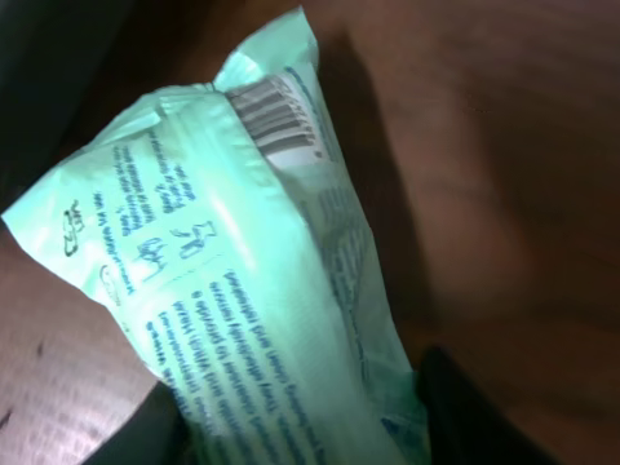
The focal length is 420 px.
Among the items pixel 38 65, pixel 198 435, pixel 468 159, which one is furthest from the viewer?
pixel 468 159

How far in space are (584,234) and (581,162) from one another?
2.2 centimetres

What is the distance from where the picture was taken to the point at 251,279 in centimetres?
7.2

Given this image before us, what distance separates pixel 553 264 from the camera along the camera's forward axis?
113 mm

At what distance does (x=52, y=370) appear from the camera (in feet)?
0.366

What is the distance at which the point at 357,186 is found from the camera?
120mm

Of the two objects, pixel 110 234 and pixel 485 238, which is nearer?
pixel 110 234

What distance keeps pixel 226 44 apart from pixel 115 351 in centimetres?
9.5

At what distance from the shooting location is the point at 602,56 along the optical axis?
0.126 m

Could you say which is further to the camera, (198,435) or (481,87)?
(481,87)

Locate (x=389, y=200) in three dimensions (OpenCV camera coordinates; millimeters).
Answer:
(23, -9, 118)

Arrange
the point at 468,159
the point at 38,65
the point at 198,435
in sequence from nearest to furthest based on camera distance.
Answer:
the point at 198,435 < the point at 38,65 < the point at 468,159

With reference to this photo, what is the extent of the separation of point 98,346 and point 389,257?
0.081 meters

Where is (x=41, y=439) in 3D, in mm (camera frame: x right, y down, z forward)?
(-68, 53, 108)

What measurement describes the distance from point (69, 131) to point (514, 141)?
0.132 metres

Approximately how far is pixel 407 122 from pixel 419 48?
0.025 m

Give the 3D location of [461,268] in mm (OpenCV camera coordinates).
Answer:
(42, 10, 114)

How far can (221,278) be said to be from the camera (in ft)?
0.239

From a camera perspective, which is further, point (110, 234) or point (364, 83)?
point (364, 83)

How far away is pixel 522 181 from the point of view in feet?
0.388

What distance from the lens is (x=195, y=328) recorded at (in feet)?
0.238

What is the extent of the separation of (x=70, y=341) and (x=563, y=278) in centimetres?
13.4

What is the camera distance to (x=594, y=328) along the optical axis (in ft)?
0.359
